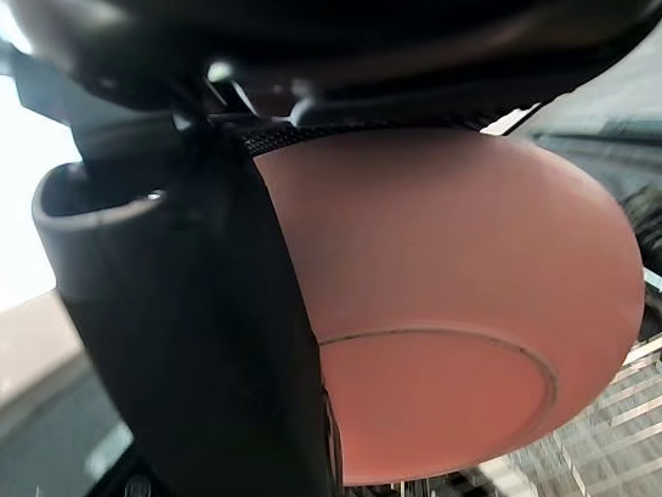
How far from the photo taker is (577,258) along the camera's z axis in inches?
3.83

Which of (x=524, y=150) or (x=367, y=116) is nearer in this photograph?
(x=367, y=116)

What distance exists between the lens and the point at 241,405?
60mm

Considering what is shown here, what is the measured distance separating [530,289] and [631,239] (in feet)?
0.135

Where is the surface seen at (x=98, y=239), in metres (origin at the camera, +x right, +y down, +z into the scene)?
(-0.030, -0.001, 0.047)

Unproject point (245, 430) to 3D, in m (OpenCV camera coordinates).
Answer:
(-0.015, 0.031, 0.063)

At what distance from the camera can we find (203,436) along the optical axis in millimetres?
62

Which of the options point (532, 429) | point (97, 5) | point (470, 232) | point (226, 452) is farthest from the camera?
point (532, 429)

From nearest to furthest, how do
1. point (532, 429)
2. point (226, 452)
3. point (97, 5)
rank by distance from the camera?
point (97, 5) < point (226, 452) < point (532, 429)

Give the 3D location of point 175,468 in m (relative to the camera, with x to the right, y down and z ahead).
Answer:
(-0.027, 0.038, 0.063)

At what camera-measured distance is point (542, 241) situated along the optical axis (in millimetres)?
93

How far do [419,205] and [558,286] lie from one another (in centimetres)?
4.5

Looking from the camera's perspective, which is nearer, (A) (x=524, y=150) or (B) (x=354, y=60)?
(B) (x=354, y=60)

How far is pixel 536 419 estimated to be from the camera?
125mm

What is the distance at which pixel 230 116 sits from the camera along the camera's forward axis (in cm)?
6.1

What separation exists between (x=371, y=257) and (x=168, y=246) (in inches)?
2.00

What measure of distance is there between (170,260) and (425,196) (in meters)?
0.061

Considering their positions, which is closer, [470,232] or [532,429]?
[470,232]

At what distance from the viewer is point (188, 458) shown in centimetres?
6.3

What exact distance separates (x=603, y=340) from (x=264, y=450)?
10.5 cm

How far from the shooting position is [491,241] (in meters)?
0.090

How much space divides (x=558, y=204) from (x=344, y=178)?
55 mm

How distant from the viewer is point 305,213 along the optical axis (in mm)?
86
